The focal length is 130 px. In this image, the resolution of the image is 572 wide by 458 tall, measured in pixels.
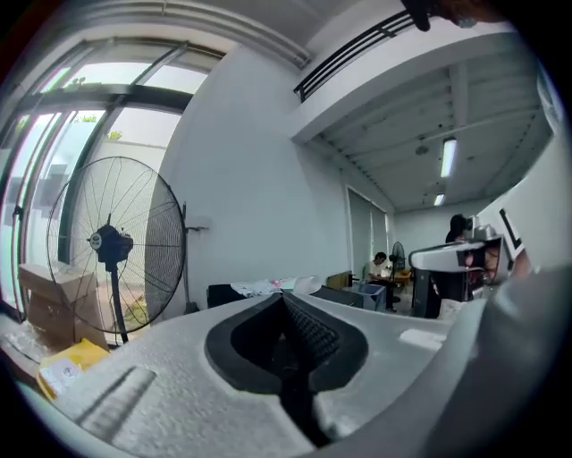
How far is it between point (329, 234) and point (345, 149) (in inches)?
59.43

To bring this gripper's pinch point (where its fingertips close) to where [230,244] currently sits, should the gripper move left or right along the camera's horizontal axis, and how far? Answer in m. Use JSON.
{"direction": "left", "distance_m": 0.408}

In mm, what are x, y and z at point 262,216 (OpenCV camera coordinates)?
(-182, -85, 1164)

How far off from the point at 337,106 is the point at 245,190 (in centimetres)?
124.4

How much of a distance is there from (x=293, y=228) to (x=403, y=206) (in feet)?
18.502

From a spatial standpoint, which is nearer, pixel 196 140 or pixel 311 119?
pixel 196 140

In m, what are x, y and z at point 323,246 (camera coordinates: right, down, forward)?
(0.502, 0.245, 1.609)

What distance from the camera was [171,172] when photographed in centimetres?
76.2

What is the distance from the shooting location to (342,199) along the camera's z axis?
6.725 feet

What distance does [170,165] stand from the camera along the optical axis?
2.483ft

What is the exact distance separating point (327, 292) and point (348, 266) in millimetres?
1556

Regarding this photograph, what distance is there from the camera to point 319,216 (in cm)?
162.2

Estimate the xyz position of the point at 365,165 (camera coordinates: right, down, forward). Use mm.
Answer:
(1651, -1243, 2337)

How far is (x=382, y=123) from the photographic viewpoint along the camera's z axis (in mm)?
1321

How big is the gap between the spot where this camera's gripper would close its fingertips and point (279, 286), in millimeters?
594

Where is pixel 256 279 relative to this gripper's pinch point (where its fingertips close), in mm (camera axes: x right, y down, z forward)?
(-224, 384, 948)

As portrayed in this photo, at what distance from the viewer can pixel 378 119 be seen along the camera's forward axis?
4.169 feet

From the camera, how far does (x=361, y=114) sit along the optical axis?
1265 millimetres

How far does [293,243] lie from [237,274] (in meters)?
0.611

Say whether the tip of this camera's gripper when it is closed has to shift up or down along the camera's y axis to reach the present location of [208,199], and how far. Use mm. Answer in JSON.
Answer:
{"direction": "up", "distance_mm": 258}

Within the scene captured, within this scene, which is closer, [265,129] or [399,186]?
[265,129]

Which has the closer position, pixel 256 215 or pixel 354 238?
pixel 256 215

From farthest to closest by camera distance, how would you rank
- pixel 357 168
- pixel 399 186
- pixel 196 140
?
pixel 399 186
pixel 357 168
pixel 196 140

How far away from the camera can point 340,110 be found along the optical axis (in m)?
1.066

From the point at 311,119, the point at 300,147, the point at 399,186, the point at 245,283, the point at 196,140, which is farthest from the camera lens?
the point at 399,186

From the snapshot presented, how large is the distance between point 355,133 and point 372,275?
9.244 feet

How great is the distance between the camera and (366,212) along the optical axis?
3075mm
